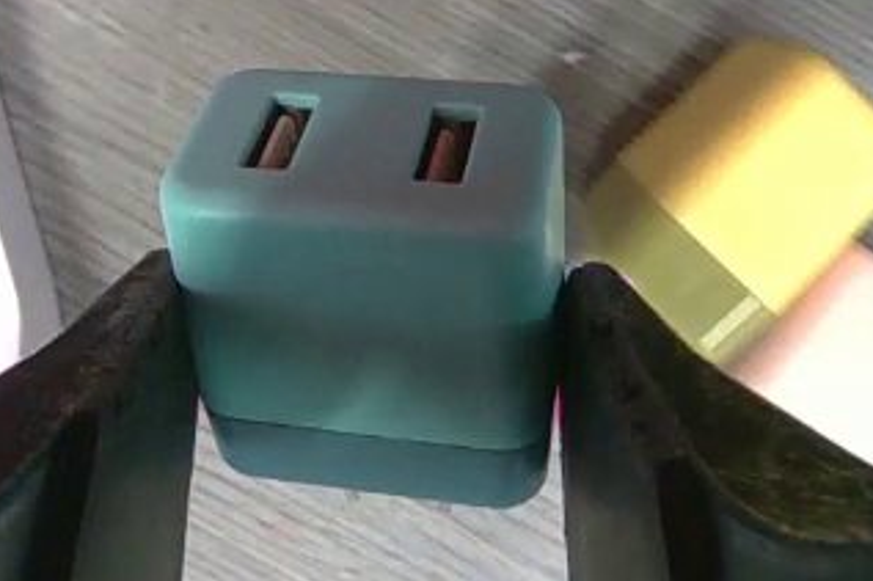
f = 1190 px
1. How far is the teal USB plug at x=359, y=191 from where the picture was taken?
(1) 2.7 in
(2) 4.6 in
2
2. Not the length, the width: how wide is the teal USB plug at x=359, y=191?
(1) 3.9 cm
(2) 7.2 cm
1
